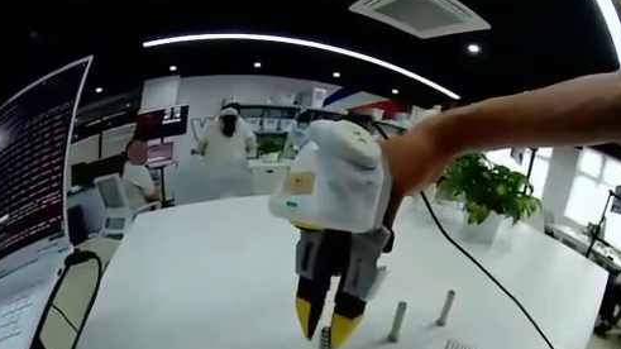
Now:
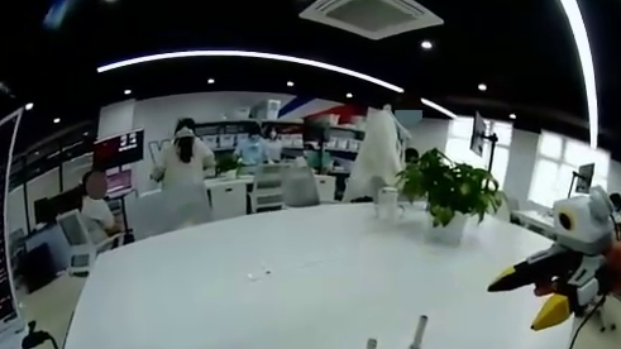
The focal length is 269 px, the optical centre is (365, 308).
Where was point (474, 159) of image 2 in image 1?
[513, 165]
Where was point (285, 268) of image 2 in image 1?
hidden
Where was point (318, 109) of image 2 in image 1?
[362, 102]
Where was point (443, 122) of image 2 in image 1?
hidden
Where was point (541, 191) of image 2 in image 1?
[578, 208]
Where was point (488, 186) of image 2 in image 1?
[525, 192]
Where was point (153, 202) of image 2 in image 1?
[196, 172]
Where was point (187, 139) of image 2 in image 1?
[231, 117]
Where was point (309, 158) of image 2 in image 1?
hidden
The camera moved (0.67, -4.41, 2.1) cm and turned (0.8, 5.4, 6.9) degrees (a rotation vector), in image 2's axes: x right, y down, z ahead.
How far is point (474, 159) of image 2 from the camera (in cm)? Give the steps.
Same point in image 1: (513, 165)
Lens distortion: too large to triangulate
Estimated depth ≈ 473.1 cm
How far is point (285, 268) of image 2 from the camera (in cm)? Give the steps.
Same point in image 1: hidden, so can't triangulate
Estimated depth ≈ 59.9 cm
